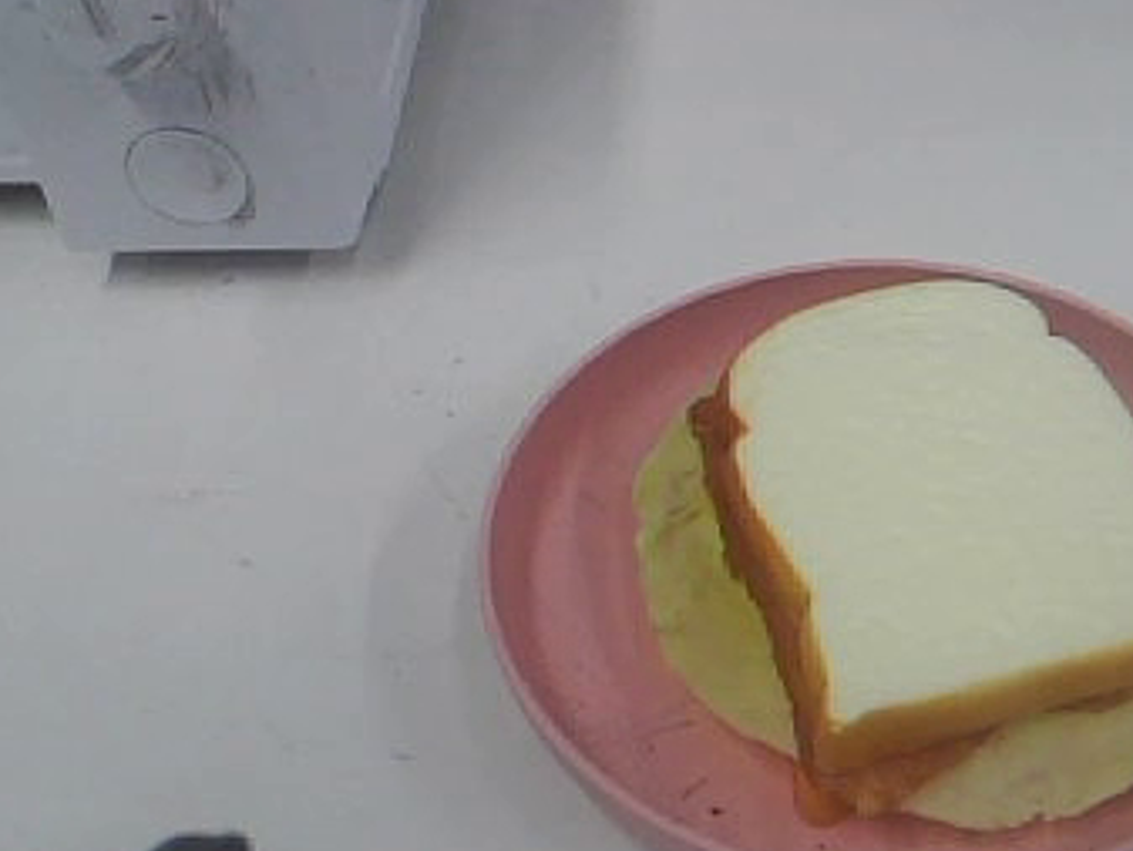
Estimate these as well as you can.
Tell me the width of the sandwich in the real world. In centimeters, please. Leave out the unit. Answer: 14.7
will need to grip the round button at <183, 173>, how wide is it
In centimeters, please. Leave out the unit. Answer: 3.5
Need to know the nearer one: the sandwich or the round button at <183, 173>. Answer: sandwich
